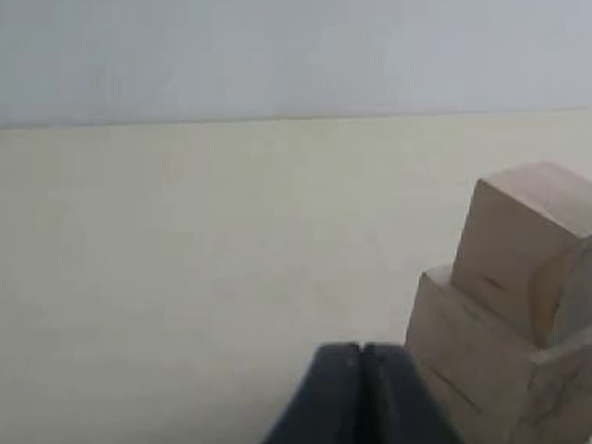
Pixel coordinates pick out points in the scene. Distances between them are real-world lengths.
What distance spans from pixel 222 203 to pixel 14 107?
8.43 inches

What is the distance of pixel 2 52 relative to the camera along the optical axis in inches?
25.92

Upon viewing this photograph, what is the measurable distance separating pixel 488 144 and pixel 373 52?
153mm

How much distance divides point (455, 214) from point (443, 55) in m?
0.256

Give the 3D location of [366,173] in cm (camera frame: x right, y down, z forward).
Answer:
(6.3, -4.3, 69.0)

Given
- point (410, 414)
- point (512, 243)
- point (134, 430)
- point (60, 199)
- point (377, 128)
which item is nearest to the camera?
point (410, 414)

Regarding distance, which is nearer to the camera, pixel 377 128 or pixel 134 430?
pixel 134 430

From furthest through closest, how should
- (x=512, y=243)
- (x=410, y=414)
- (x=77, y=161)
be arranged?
(x=77, y=161) → (x=512, y=243) → (x=410, y=414)

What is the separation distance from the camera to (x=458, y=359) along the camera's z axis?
0.383 m

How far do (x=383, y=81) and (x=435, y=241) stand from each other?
0.899 ft

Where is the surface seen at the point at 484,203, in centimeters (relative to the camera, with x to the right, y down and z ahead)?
(9.1, -0.9, 36.7)

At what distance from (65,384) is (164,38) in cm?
37.7

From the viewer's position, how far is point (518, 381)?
35.1 centimetres

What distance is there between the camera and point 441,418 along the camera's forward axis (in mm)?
92

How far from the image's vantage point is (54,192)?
596mm

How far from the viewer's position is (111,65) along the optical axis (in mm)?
696

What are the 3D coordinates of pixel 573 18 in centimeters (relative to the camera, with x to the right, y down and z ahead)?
(32.0, -23.5, 86.5)

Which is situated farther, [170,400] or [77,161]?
[77,161]

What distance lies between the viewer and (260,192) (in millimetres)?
634

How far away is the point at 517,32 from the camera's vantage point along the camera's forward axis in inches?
33.30

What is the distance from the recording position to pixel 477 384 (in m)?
0.374

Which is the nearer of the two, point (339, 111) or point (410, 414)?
point (410, 414)

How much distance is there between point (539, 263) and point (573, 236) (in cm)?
2.4
